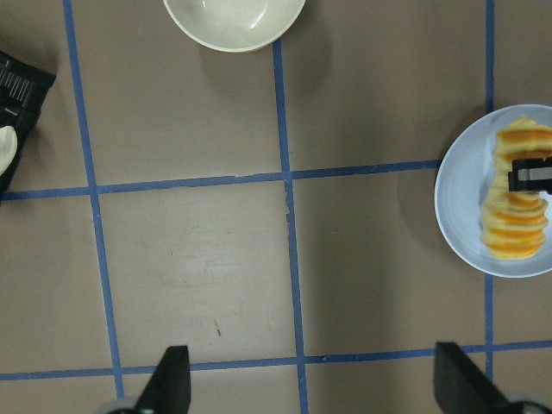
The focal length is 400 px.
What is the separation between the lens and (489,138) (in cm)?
46.6

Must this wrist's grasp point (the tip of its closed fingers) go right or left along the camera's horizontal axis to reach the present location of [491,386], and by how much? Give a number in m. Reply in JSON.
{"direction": "right", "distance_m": 0.048}

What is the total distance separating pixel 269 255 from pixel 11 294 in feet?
1.103

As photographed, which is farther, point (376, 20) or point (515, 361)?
point (515, 361)

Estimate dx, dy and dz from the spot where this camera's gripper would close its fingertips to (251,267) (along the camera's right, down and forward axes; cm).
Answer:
(-4.6, 1.6, 33.9)

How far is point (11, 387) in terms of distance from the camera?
0.529 metres

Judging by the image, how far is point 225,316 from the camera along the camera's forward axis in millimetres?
509

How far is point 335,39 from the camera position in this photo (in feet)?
1.512

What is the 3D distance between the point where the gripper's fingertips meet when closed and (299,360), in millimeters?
379

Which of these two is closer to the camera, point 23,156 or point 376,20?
point 376,20

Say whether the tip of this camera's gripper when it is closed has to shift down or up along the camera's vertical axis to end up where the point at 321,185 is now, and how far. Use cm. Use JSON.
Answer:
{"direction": "up", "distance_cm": 8.6}

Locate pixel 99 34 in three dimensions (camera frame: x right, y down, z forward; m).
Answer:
(-0.209, -0.204, 0.467)

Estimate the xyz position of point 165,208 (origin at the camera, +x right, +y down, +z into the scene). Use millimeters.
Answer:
(-139, 0, 493)

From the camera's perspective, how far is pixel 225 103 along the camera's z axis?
47.4 centimetres

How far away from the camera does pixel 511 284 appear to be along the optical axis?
0.496 metres

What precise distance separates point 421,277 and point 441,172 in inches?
5.23

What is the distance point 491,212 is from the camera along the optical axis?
0.443m

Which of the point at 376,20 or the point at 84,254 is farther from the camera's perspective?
the point at 84,254

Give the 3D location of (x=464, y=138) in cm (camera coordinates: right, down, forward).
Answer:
(21.0, -7.9, 45.0)

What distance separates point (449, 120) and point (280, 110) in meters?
0.199

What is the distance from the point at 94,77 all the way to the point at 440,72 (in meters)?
0.406

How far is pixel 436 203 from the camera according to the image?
0.455 meters

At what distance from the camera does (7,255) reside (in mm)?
505

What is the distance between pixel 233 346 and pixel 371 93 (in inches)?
14.03

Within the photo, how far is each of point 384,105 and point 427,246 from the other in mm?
178
